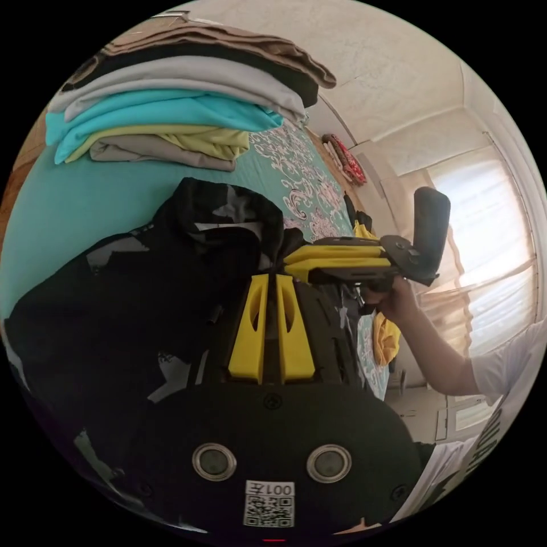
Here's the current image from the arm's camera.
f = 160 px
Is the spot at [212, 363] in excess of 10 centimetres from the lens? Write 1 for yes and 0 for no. 0
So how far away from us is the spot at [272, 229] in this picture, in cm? About 23.1 centimetres.
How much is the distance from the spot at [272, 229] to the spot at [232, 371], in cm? About 20.4 centimetres.
